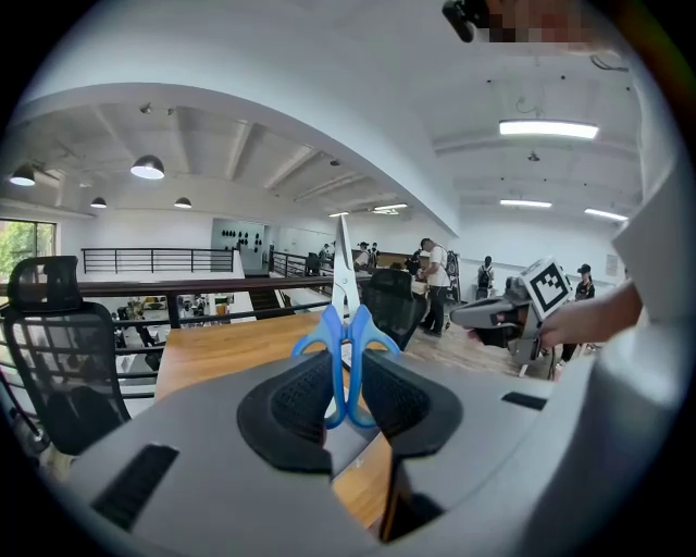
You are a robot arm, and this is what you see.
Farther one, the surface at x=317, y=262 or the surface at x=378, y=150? surface at x=317, y=262
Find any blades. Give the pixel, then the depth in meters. x=344, y=261, 0.13 m
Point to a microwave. no microwave visible
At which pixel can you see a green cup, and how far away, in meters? not in frame
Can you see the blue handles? yes
